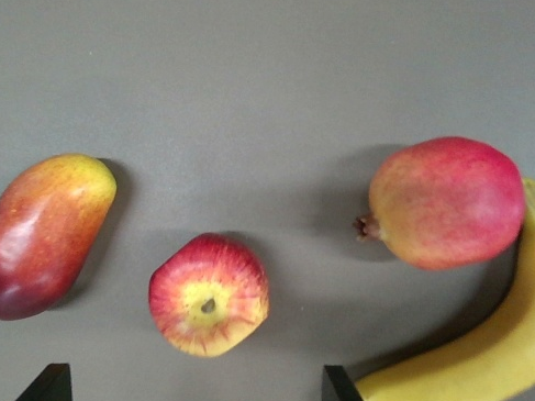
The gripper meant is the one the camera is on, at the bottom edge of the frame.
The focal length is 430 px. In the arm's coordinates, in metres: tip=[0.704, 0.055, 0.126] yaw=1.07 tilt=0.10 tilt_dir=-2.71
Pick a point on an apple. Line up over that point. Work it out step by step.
Apple: pixel (209, 293)
Going straight down, the gripper lands at: (214, 339)
Offset right in the image ≈ -0.002 m
Offset up in the image ≈ 0.024 m
Image right, in the arm's axes = (cos(yaw), sin(yaw)) = (cos(1.07), sin(1.07)) = (0.480, 0.877)
Image up, in the arm's axes = (-sin(yaw), cos(yaw)) = (-0.877, 0.480)
Move = offset right × image right + offset up × image up = -0.002 × (0.480, 0.877) + 0.024 × (-0.877, 0.480) = (-0.022, 0.010) m
New position = tip + move = (0.704, 0.055) + (-0.022, 0.010) = (0.682, 0.065) m
Length of the move = √((-0.022)² + 0.010²) = 0.024 m
Lined up before moving (within 0.02 m)? 0.024 ≥ 0.02, so no
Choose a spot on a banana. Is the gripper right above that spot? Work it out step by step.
Banana: pixel (497, 360)
Going straight down, the gripper lands at: (214, 339)
Offset right in the image ≈ 0.162 m
Offset up in the image ≈ -0.022 m
Image right, in the arm's axes = (cos(yaw), sin(yaw)) = (cos(1.07), sin(1.07)) = (0.480, 0.877)
Image up, in the arm's axes = (-sin(yaw), cos(yaw)) = (-0.877, 0.480)
Move = offset right × image right + offset up × image up = 0.162 × (0.480, 0.877) + (-0.022) × (-0.877, 0.480) = (0.097, 0.132) m
New position = tip + move = (0.704, 0.055) + (0.097, 0.132) = (0.801, 0.187) m
Length of the move = √(0.097² + 0.132²) = 0.164 m
Lined up (within 0.02 m)? 0.164 ≥ 0.02, so no
